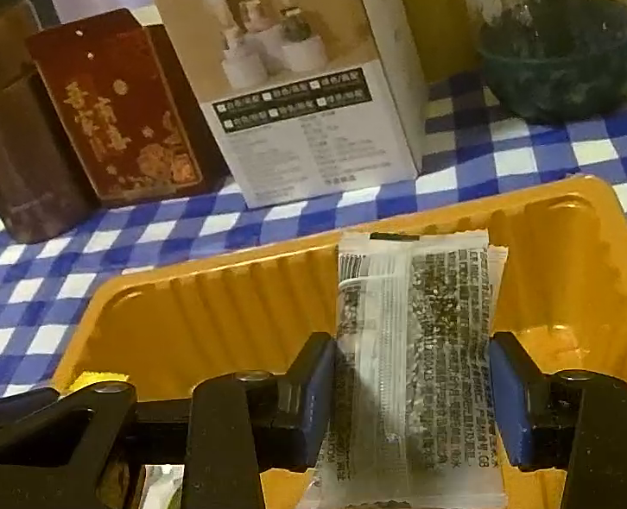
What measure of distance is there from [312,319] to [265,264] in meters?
0.037

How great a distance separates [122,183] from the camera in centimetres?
53.7

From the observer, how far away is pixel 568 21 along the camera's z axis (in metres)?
0.379

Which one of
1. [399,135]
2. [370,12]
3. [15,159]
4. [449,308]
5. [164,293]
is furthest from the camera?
[15,159]

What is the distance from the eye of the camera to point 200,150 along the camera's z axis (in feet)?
1.714

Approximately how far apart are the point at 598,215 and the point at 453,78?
319mm

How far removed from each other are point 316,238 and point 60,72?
29.5cm

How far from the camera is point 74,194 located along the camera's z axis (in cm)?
55.3

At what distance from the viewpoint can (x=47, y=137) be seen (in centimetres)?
52.3

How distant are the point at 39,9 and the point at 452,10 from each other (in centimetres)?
67.7

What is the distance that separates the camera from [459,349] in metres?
0.139

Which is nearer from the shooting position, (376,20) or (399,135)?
(376,20)

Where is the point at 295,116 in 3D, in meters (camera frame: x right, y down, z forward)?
(-0.013, -0.093, 0.435)

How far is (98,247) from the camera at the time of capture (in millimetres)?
514

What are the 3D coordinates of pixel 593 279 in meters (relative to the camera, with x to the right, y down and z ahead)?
(0.120, 0.012, 0.260)

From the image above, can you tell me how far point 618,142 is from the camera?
1.314 feet

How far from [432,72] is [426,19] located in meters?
0.050

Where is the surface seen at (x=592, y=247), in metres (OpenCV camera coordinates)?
(0.121, -0.002, 0.262)

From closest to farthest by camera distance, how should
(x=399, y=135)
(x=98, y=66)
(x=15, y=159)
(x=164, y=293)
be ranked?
1. (x=164, y=293)
2. (x=399, y=135)
3. (x=98, y=66)
4. (x=15, y=159)

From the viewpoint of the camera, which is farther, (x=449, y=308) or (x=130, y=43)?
(x=130, y=43)

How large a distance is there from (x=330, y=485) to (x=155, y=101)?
409 millimetres

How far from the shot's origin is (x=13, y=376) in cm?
41.5

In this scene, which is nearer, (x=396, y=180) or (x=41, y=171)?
(x=396, y=180)
